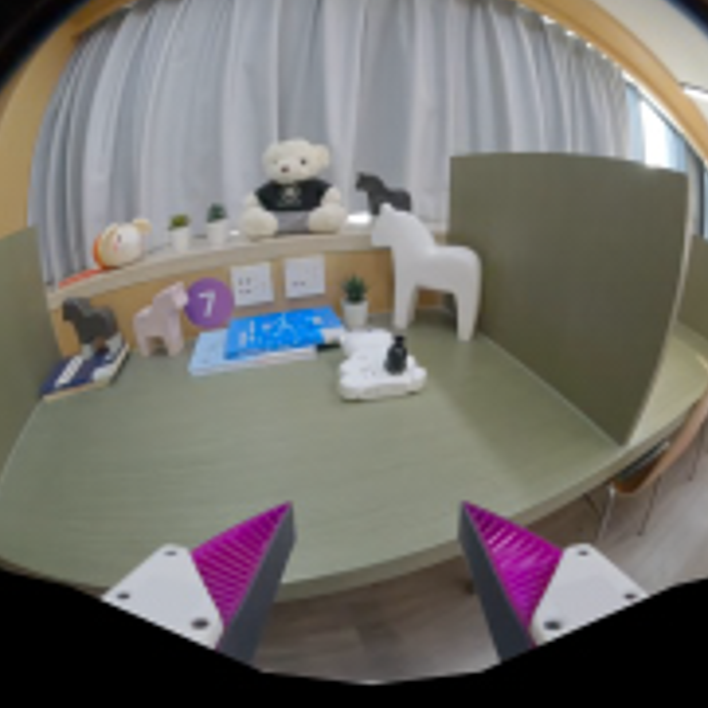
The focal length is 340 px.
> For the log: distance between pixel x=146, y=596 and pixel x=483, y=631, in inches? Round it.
41 in.
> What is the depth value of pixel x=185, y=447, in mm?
418 mm.
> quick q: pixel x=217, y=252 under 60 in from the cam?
Yep.
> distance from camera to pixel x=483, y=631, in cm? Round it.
68 cm.
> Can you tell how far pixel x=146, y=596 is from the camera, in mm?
63 mm.
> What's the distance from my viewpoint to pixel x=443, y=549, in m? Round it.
0.29 m.
